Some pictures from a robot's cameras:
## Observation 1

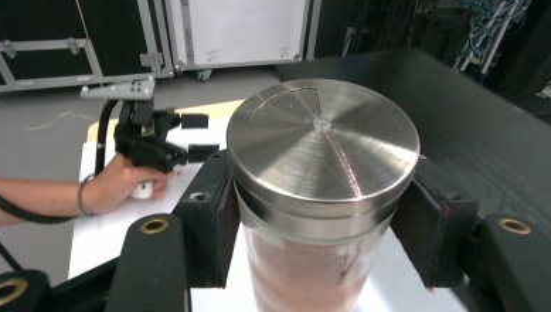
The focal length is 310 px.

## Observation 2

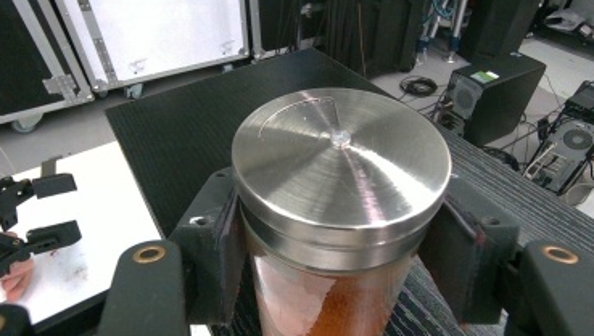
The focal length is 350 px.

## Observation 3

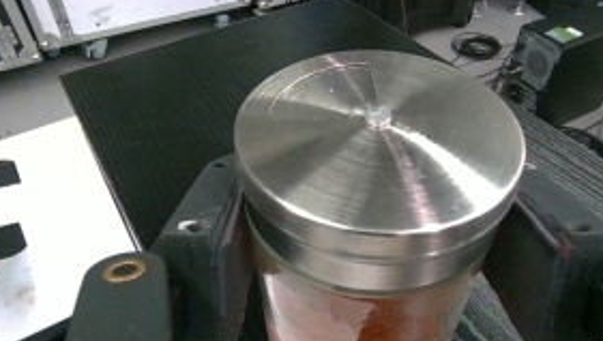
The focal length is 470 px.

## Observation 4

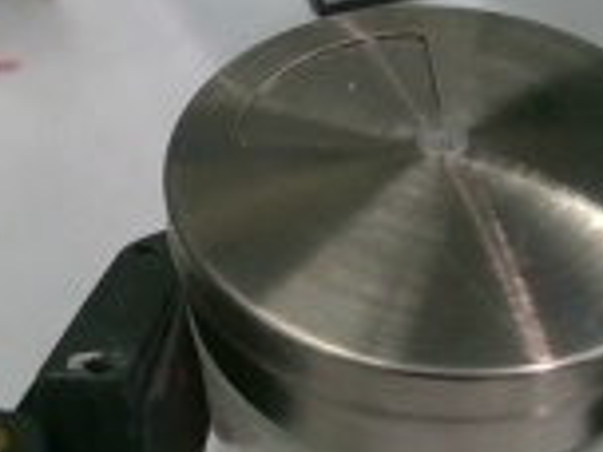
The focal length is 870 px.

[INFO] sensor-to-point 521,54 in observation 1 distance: 1.90 m
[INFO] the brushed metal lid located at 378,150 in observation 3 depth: 0.06 m
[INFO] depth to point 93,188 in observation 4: 0.28 m
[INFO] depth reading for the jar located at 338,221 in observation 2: 0.06 m
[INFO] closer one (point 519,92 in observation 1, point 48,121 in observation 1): Point 48,121 in observation 1
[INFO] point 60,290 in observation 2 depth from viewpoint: 0.39 m
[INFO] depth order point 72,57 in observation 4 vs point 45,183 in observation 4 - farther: Point 72,57 in observation 4
